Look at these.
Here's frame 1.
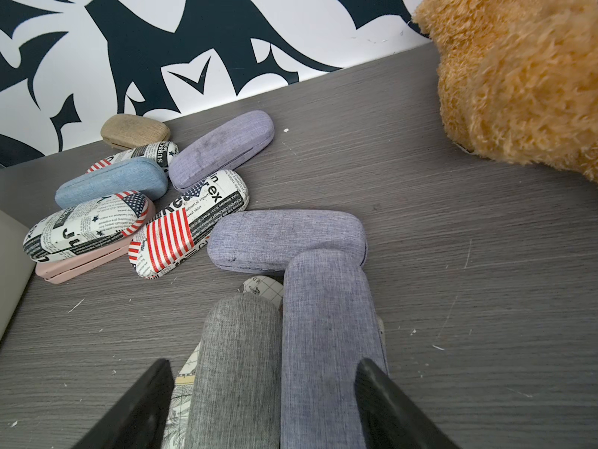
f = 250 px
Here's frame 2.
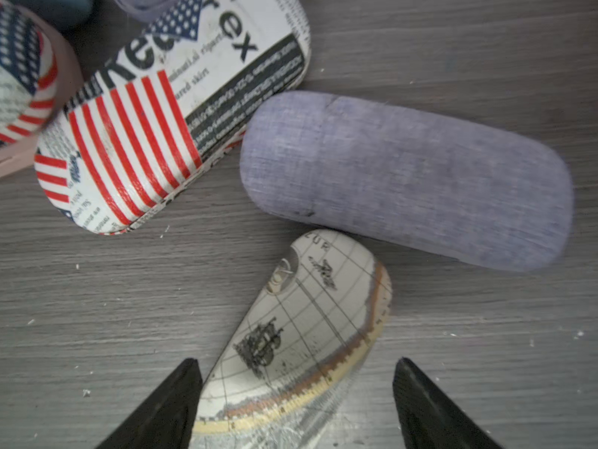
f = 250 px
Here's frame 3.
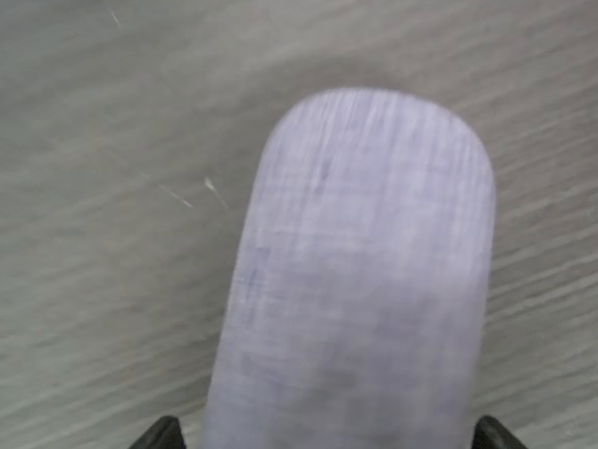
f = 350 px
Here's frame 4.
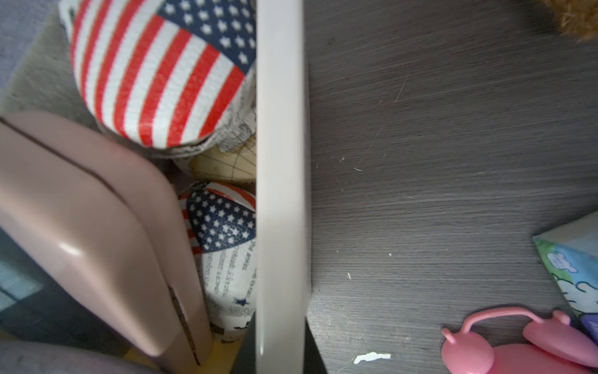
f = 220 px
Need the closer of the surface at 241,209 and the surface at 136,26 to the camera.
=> the surface at 136,26
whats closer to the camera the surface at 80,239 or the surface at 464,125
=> the surface at 80,239
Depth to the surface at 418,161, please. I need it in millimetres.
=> about 215 millimeters
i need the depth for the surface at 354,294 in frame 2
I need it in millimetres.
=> about 121 millimeters
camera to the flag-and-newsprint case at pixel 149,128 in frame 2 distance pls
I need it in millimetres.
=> about 125 millimeters
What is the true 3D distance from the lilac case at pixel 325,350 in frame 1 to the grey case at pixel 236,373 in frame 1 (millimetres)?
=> about 57 millimeters
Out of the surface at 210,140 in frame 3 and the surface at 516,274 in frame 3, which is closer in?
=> the surface at 516,274 in frame 3
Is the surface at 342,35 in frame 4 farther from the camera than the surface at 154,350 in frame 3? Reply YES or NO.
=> YES
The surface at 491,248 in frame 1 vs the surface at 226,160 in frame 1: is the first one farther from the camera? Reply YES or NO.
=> NO
